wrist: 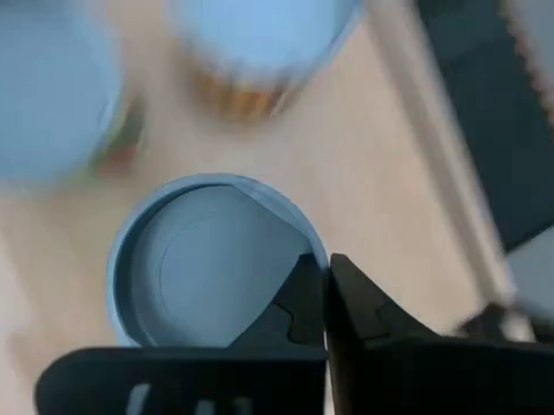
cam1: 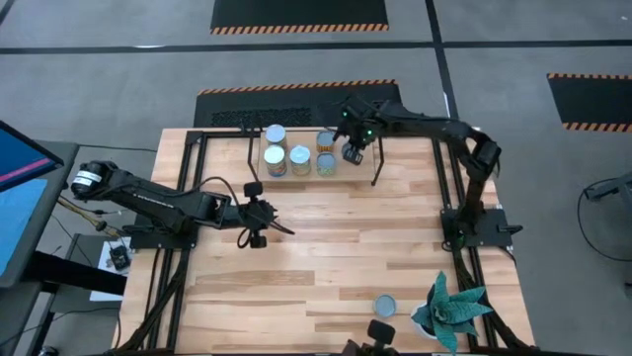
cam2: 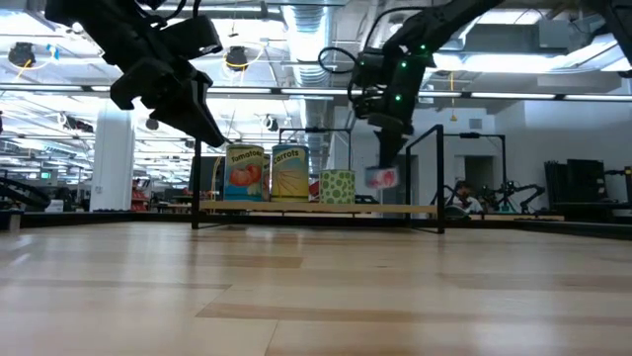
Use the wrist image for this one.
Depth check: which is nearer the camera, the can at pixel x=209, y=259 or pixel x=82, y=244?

can at pixel x=209, y=259

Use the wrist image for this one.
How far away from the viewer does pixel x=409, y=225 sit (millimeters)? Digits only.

191

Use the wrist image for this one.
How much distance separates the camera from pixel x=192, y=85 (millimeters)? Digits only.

174

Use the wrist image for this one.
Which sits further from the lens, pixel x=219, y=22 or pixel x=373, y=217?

pixel x=373, y=217

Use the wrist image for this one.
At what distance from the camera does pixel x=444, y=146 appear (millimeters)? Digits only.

233

